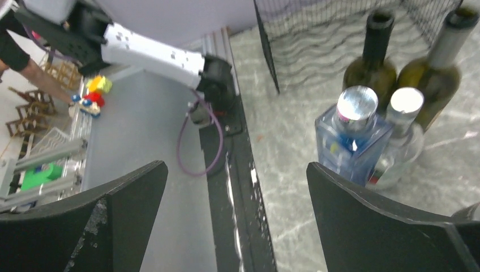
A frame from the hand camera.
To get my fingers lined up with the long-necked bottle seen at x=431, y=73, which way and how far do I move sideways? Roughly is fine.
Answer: 25 centimeters to the right.
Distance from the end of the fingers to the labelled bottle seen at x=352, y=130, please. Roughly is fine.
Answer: Estimated at 14 centimeters.
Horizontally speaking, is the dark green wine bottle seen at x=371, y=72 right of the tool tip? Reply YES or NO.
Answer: YES.
